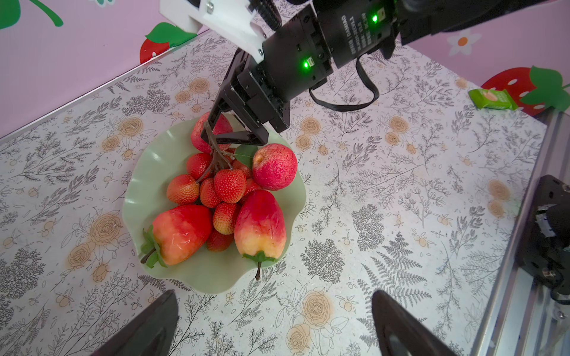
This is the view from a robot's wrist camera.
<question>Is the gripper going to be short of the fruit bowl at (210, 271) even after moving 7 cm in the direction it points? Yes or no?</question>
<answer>yes</answer>
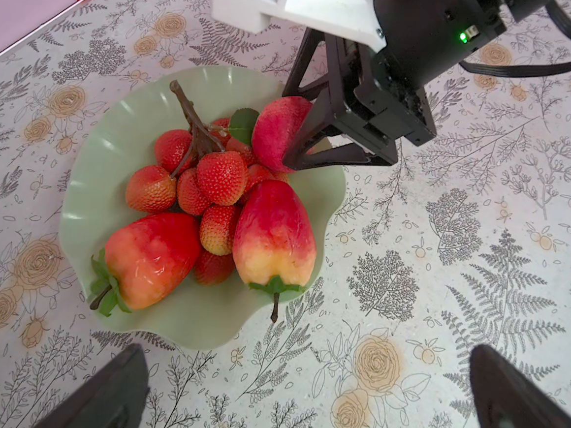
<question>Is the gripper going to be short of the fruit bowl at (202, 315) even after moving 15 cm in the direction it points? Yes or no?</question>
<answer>no</answer>
